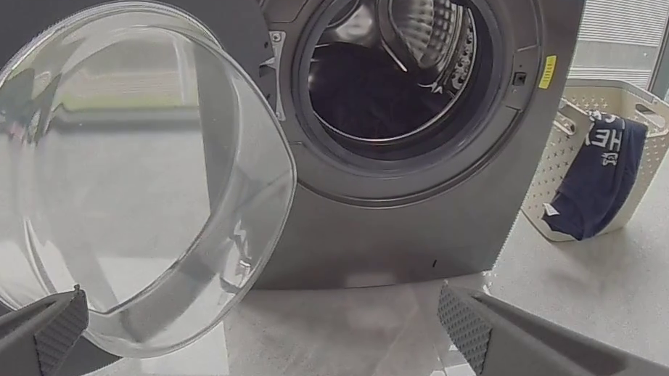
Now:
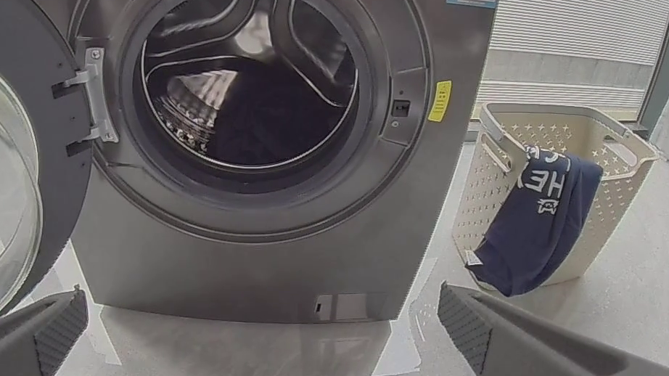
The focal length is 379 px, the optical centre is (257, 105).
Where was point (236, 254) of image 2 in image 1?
[375, 219]
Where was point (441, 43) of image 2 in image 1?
[550, 25]
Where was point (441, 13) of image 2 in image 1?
[551, 2]
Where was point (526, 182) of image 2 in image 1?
[592, 140]
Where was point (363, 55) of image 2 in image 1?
[499, 34]
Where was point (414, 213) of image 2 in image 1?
[519, 168]
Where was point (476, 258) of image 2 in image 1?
[553, 209]
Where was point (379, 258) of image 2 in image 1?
[489, 210]
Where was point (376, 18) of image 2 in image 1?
[508, 6]
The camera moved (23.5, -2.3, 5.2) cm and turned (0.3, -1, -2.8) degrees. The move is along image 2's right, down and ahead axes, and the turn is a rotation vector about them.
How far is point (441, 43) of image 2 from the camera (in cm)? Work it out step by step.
In image 1: (550, 25)
Lens distortion: too large to triangulate
Estimated depth: about 41.0 cm
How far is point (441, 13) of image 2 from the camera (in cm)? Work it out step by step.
In image 1: (551, 2)
Lens distortion: too large to triangulate
Estimated depth: about 39.4 cm
